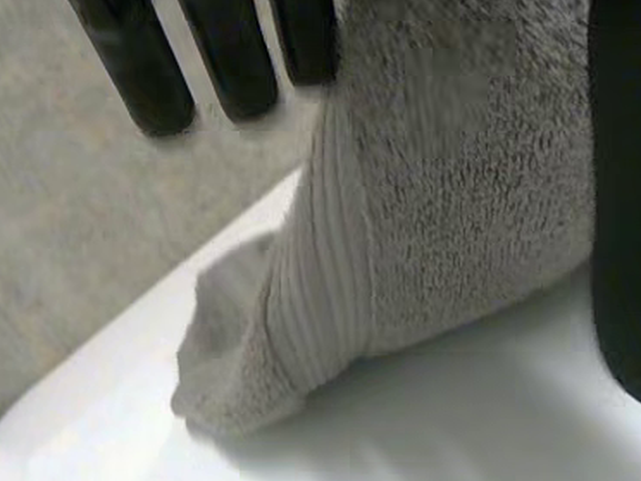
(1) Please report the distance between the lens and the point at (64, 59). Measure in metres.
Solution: 0.62 metres
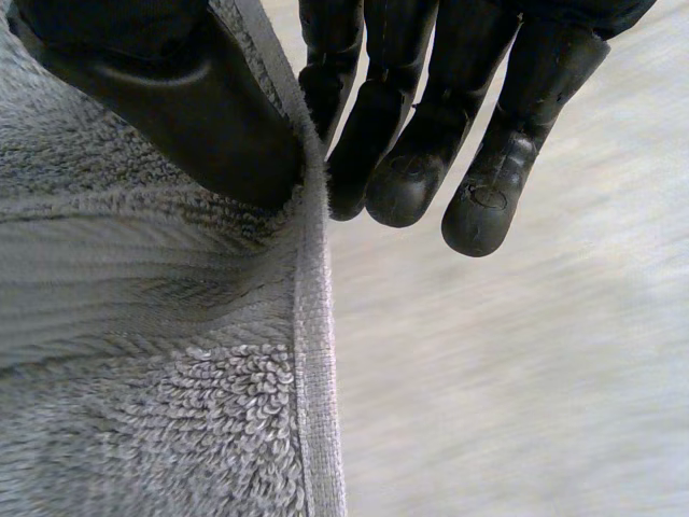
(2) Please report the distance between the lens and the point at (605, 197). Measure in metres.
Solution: 0.52 metres
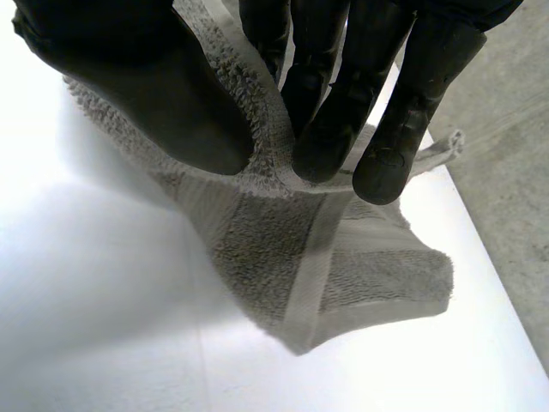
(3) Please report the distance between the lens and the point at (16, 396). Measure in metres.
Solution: 0.12 metres
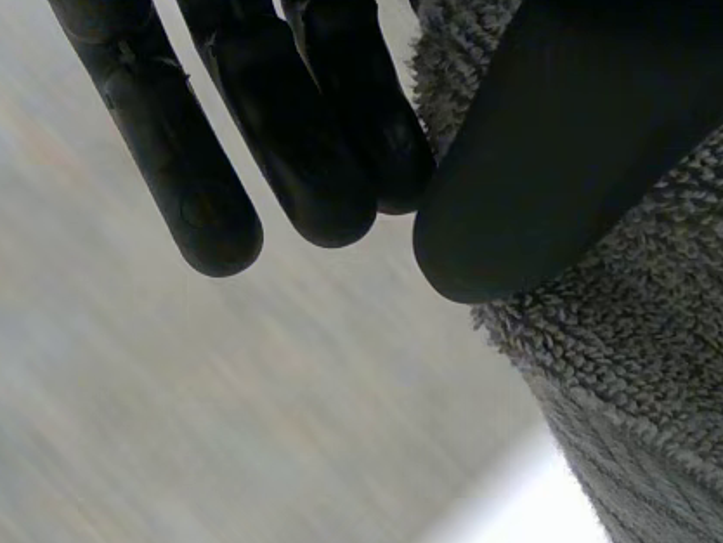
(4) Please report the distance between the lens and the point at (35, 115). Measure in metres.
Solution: 0.52 metres
